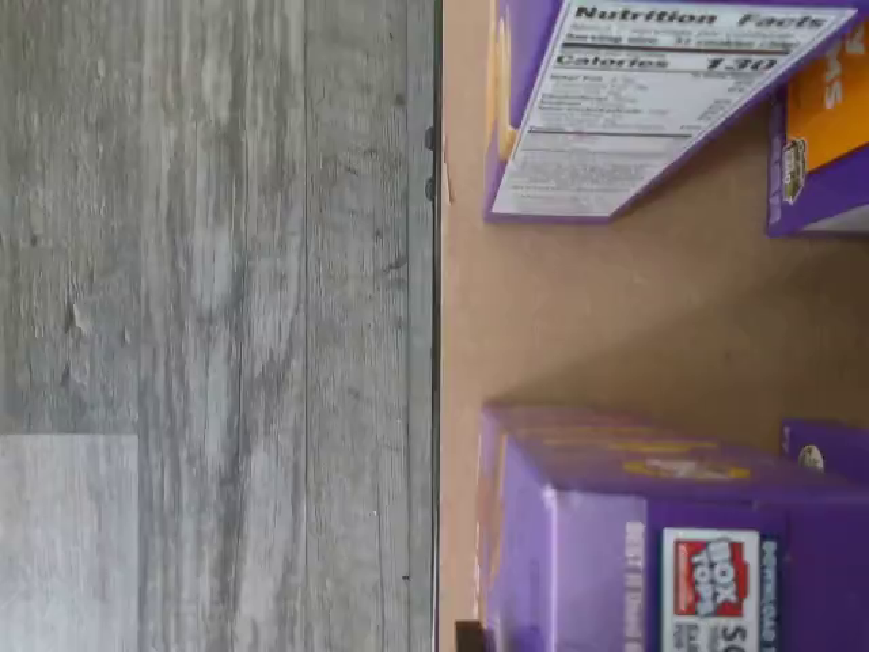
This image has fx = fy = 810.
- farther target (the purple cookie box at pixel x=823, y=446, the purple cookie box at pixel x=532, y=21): The purple cookie box at pixel x=823, y=446.
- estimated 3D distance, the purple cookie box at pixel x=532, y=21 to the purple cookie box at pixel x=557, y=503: 7.9 cm.
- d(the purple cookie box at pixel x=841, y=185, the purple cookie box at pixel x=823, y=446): 8.5 cm.
